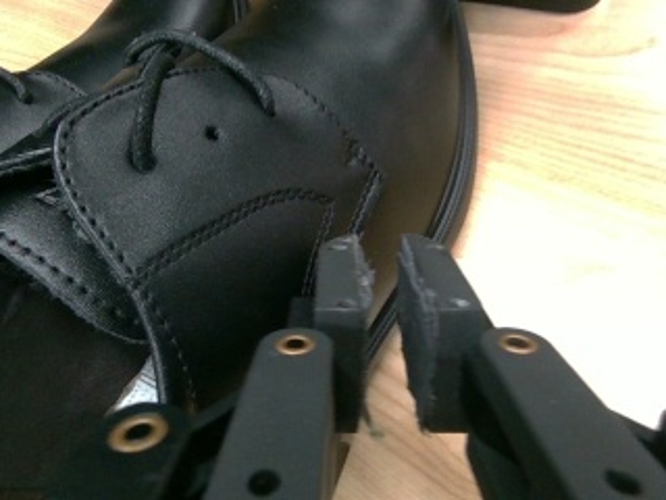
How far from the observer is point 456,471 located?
13.1 centimetres

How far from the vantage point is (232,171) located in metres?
0.085

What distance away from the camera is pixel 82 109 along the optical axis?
0.272ft

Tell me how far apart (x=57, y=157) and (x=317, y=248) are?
55mm

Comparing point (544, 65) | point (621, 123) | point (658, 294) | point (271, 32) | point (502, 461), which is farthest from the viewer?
point (544, 65)

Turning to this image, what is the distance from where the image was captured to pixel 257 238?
9.2 centimetres

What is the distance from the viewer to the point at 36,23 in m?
0.338

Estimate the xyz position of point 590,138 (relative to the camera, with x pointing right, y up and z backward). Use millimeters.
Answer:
(93, 40, -161)

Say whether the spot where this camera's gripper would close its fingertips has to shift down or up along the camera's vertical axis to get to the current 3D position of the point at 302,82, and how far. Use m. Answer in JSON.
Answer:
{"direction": "up", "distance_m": 0.043}

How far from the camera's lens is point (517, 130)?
6.78 inches

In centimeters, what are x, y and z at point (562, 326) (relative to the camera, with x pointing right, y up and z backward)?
(7.1, -2.4, -13.8)

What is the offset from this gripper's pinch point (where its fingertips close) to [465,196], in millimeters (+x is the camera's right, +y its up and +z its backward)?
(36, 25, -48)

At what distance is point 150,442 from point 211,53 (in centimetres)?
7.0

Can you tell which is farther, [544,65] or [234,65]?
[544,65]

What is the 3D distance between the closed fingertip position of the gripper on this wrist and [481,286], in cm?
5.6

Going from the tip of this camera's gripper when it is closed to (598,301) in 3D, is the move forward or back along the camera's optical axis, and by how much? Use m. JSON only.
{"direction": "forward", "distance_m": 0.026}

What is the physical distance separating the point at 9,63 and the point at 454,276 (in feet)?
1.234

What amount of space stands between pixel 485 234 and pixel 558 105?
61mm

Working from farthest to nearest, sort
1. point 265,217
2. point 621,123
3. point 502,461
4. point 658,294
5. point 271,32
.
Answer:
point 621,123, point 658,294, point 271,32, point 265,217, point 502,461

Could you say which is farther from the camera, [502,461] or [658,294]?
[658,294]

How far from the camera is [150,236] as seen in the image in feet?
0.305

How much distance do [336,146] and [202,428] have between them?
0.062 meters

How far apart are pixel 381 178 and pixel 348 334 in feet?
0.159

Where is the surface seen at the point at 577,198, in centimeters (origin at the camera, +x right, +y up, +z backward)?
(8.4, 1.8, -15.3)

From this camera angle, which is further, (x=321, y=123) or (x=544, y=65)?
(x=544, y=65)

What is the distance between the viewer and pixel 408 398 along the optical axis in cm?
14.4

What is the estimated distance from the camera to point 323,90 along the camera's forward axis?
0.100m
